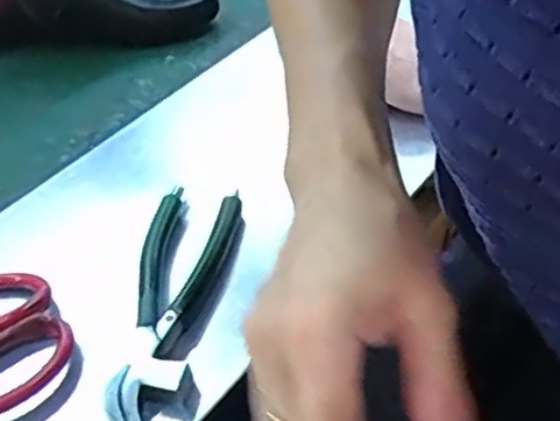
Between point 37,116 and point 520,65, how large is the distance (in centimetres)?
56.6

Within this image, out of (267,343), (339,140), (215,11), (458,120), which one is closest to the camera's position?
(458,120)

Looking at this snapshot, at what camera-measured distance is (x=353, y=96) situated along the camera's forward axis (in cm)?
31.0

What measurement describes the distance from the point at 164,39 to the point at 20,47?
14.1 centimetres

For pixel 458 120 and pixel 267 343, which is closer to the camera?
pixel 458 120

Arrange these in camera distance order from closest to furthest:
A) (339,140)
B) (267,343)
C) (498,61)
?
(498,61)
(267,343)
(339,140)

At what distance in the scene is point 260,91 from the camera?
2.285 ft

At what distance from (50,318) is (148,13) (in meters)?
0.42

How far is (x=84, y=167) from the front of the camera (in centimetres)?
57.0

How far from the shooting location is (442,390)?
0.826ft

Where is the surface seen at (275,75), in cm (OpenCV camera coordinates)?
(-0.3, -12.5, 70.9)

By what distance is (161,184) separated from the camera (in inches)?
24.98

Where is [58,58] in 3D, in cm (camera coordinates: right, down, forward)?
(-22.0, -15.0, 77.4)

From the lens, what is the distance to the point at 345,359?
0.793 ft

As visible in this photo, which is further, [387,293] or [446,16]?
[387,293]

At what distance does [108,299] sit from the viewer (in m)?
0.62

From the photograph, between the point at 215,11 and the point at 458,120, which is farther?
the point at 215,11

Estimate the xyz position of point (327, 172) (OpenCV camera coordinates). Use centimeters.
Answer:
(1.9, -1.5, 29.8)

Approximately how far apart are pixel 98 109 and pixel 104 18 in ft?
0.45

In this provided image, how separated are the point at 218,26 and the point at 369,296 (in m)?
0.57

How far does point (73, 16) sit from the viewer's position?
77.3 cm

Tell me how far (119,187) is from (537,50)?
1.513 feet

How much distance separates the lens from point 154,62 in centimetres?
74.0
